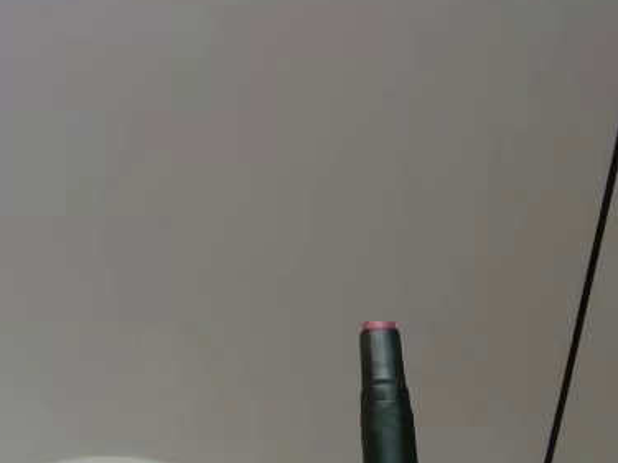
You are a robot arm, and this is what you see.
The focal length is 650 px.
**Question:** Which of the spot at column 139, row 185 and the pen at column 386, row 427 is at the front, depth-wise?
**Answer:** The nearer one is the pen at column 386, row 427.

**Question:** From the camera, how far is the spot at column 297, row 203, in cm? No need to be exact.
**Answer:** Roughly 36 centimeters from the viewpoint.

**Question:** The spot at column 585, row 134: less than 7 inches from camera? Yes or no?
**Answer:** No

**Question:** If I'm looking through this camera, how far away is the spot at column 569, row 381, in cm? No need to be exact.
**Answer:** The spot at column 569, row 381 sits about 34 centimeters away.

